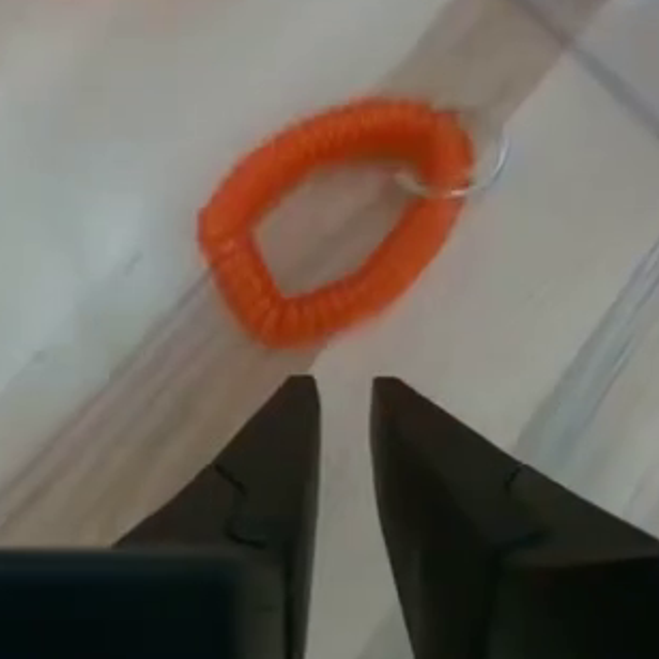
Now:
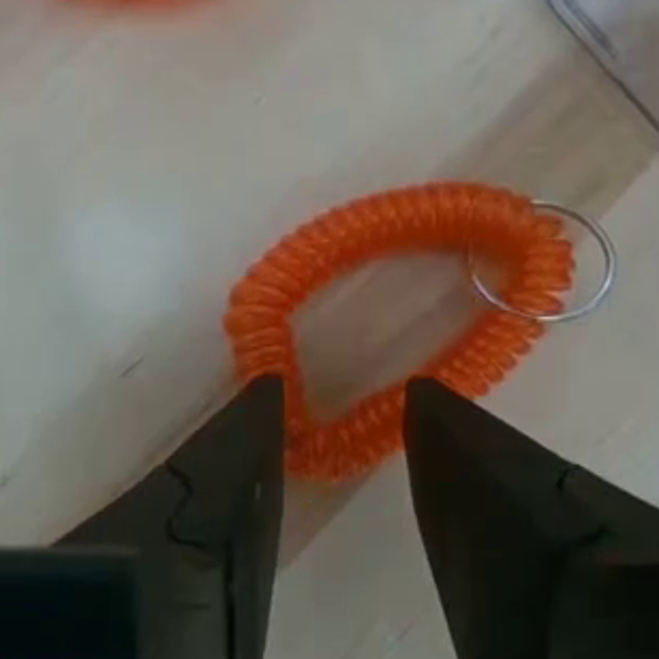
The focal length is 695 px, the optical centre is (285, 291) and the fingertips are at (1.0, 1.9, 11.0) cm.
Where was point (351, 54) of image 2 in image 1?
[295, 0]
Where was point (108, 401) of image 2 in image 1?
[110, 297]
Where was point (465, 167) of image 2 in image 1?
[395, 82]
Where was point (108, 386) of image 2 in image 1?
[112, 285]
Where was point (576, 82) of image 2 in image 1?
[482, 3]
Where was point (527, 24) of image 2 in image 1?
out of view
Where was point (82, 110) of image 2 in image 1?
[76, 59]
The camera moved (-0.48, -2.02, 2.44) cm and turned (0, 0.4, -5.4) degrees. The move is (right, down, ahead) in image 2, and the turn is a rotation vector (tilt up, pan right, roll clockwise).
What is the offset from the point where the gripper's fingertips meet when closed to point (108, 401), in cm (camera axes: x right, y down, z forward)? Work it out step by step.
Same point in image 1: (110, 297)
Lens distortion: small
Without the rotation = (110, 297) rotated by (0, -0.4, 5.4) degrees = (105, 280)
Disparity in y = 280 - 401 = -121 px
Pixels from centre = 280 - 291 = -11 px
Depth = (focal length * move down - pixels from centre * move ahead) / disparity = (695 * (-2.02) - (-11) * 2.44) / (-121) = (-1403.9 - (-26.84)) / (-121) = -1377.06 / (-121) = 11.4 cm
Right of the camera = (x - centre x) * depth / focal length = (108 - 285) * 11.4 / 695 = -2.9 cm
Down from the camera = (y - centre y) * depth / focal length = (401 - 291) * 11.4 / 695 = 1.8 cm
Offset = (right, down, depth) - fingertips = (-2.9, 1.8, 11.4) - (1.0, 1.9, 11.0) = (-3.9, -0.1, 0.4) cm
Between the fingers? maybe
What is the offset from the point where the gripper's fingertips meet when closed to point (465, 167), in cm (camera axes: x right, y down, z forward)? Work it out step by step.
Same point in image 1: (395, 82)
Lens distortion: small
Without the rotation = (395, 82) rotated by (0, -0.4, 5.4) degrees = (409, 93)
Disparity in y = 93 - 167 = -74 px
Pixels from centre = 93 - 291 = -198 px
Depth = (focal length * move down - pixels from centre * move ahead) / disparity = (695 * (-2.02) - (-198) * 2.44) / (-74) = (-1403.9 - (-483.12)) / (-74) = -920.78 / (-74) = 12.4 cm
Right of the camera = (x - centre x) * depth / focal length = (465 - 285) * 12.4 / 695 = 3.2 cm
Down from the camera = (y - centre y) * depth / focal length = (167 - 291) * 12.4 / 695 = -2.2 cm
Offset = (right, down, depth) - fingertips = (3.2, -2.2, 12.4) - (1.0, 1.9, 11.0) = (2.2, -4.1, 1.4) cm
Between the fingers? no
